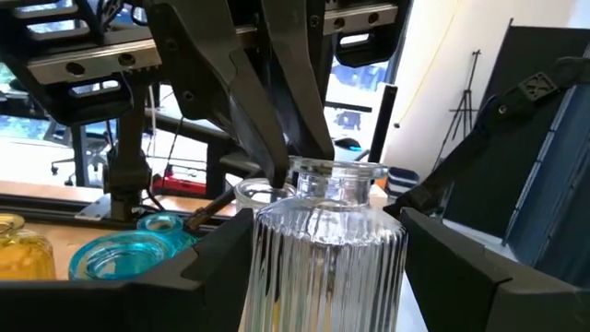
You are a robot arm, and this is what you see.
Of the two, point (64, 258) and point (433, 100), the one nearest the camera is point (64, 258).
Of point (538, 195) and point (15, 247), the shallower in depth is point (15, 247).
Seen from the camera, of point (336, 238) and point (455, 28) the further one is point (455, 28).
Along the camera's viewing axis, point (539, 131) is 2.32 m out.
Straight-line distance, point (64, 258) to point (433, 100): 2.93 m.
